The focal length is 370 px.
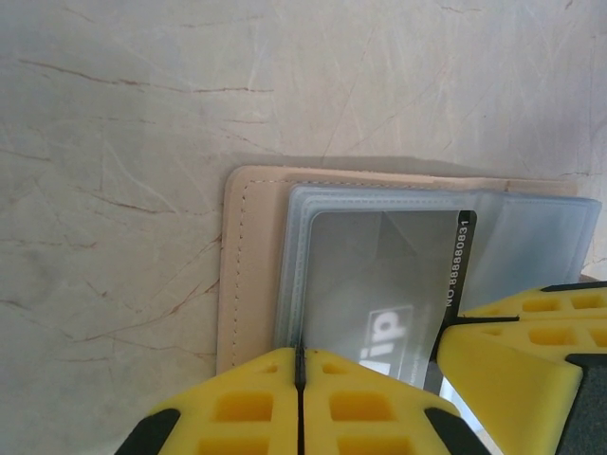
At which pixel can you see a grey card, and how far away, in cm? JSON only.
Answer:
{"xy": [379, 275], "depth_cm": 10.3}

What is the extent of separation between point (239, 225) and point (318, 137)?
0.093 feet

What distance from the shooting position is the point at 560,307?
111 mm

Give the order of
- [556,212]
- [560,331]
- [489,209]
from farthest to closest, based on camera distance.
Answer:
[556,212] > [489,209] > [560,331]

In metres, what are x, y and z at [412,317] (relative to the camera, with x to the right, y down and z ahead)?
(0.035, 0.027, 0.113)

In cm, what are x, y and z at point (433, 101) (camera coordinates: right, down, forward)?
(3.9, -3.6, 10.6)

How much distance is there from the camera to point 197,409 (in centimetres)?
6.2

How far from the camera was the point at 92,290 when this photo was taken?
0.073 m

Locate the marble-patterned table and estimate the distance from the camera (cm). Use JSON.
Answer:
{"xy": [115, 142], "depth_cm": 6.8}

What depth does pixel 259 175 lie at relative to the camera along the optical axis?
3.29 inches

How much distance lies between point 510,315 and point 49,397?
0.120 metres

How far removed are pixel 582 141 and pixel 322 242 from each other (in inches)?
5.43

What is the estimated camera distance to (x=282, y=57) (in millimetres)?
80

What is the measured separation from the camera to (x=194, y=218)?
0.079m

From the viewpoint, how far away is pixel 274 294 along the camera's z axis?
9.1 centimetres

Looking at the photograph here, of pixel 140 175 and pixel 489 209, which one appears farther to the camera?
pixel 489 209

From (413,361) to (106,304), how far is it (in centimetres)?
9.1

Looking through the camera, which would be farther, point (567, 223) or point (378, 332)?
point (567, 223)

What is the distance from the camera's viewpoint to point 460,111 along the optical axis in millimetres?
113
